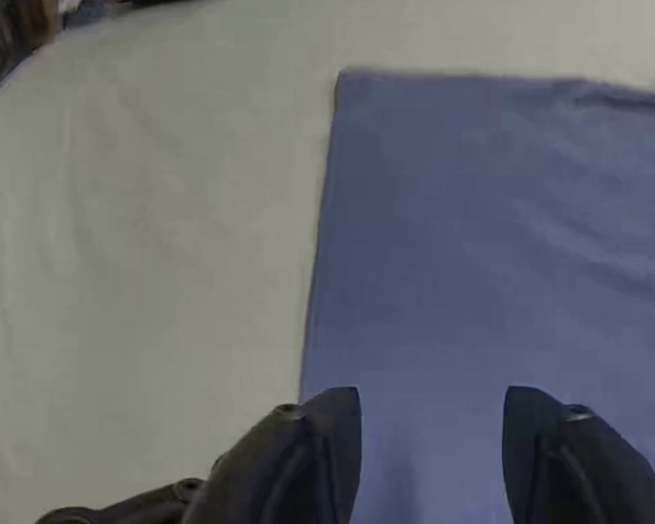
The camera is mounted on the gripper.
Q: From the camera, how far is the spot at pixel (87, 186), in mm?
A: 362
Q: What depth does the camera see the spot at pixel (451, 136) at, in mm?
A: 330
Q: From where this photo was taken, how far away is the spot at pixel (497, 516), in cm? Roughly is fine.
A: 17
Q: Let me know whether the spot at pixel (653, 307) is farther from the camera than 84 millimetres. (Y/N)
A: Y
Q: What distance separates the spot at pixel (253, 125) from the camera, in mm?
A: 380
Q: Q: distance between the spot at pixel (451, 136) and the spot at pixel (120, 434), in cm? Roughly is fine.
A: 36
